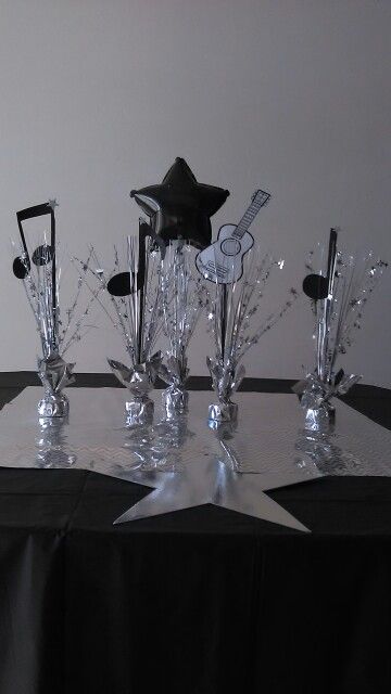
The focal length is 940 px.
[request] Compute the depth of the black star balloon in camera coordinates. Measure in feet. A rough figure will do.
[reply] Roughly 6 ft.
[request] What's the depth to the crinkled foil wrap @ column 138, row 387 in feet? A rough figure will do.
[reply] I'd estimate 6 ft.
